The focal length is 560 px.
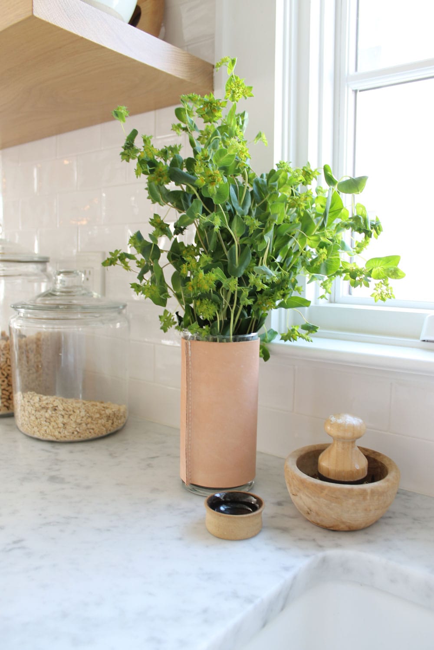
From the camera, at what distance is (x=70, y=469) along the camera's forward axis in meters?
0.97

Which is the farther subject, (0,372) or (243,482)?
(0,372)

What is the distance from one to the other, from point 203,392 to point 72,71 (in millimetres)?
639

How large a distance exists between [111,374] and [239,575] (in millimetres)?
661

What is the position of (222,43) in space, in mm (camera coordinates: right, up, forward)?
(11, 549, 1083)

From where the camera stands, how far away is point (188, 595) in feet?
1.97

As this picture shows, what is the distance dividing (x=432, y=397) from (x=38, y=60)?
0.88 meters

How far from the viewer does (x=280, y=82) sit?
1022 millimetres

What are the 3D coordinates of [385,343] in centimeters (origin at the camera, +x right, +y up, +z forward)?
(30, -3, 99)

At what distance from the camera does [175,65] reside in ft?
3.36

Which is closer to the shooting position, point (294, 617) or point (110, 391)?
point (294, 617)

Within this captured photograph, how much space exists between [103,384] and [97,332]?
12cm

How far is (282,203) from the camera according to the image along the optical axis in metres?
0.76

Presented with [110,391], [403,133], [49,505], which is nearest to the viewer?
[49,505]

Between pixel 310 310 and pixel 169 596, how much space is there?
0.64 m

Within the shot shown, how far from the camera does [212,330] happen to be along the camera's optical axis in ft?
2.71

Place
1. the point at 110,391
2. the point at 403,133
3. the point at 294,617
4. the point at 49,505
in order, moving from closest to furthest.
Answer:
the point at 294,617 → the point at 49,505 → the point at 403,133 → the point at 110,391

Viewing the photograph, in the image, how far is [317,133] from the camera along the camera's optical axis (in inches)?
41.3

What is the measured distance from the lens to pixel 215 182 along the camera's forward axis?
682mm

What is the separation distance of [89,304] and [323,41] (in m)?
0.68

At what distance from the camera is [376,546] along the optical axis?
716mm

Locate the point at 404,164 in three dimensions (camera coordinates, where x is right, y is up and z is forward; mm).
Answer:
(340, 291, 1010)

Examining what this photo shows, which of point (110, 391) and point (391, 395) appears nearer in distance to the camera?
point (391, 395)
